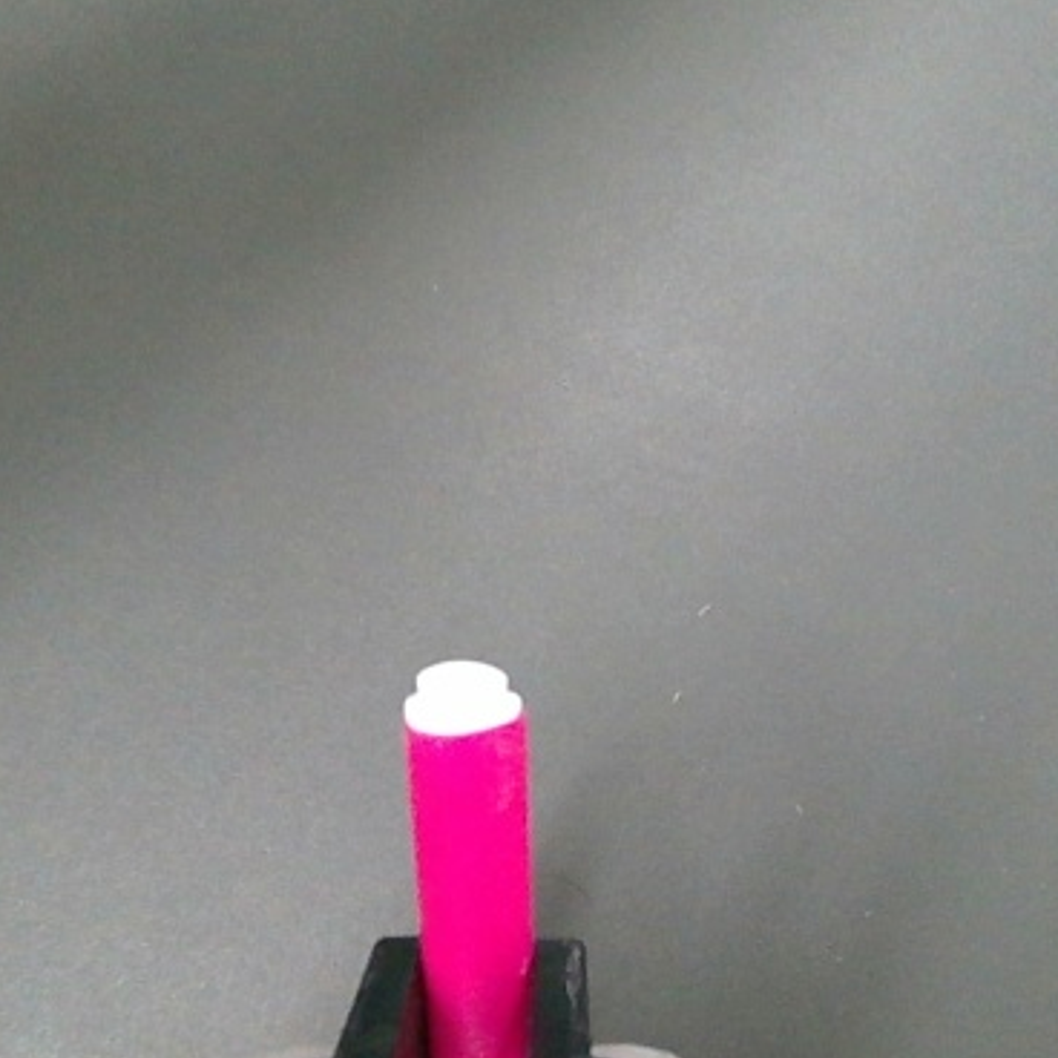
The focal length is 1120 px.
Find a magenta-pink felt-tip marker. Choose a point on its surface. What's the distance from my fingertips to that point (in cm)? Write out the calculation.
Where the fingertips would meet: at (482, 1054), depth ≈ 16.4 cm
Magenta-pink felt-tip marker: at (464, 714), depth ≈ 14.0 cm
Forward = object depth - fingertip depth = 14.0 - 16.4 = -2.4 cm
Right of the fingertips ≈ -0.1 cm
Down from the fingertips ≈ -5.2 cm
Straight-line distance = sqrt(forward^2 + right^2 + down^2) = sqrt((-2.4)^2 + (-0.1)^2 + (-5.2)^2) = 5.7 cm
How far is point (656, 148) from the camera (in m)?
0.365
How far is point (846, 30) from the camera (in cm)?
40.2
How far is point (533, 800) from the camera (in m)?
0.279
